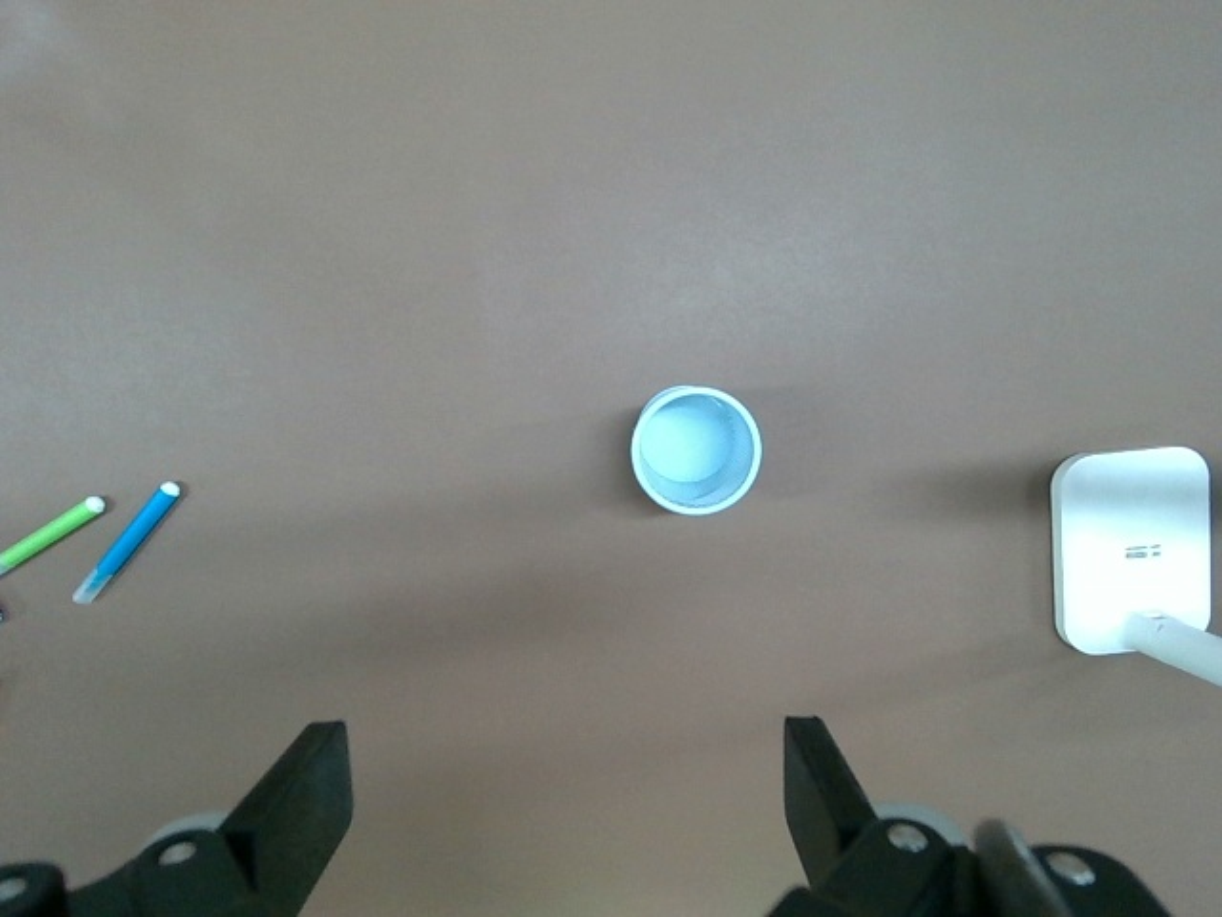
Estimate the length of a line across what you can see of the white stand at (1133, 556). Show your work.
Real size ~ 15.8 cm
Edges: (1127, 452), (1140, 650)
Size in the image = sqrt((1140 - 1127)**2 + (650 - 452)**2) = 198 px
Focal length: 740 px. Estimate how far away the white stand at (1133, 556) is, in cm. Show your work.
Depth = focal length * real size / size in the image = 740 * 15.8 / 198 = 59.1 cm
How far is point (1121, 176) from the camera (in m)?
0.58
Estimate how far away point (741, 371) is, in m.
0.60
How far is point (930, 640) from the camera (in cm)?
62.6
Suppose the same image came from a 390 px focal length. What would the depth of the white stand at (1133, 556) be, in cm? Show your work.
Depth = focal length * real size / size in the image = 390 * 15.8 / 198 = 31.1 cm
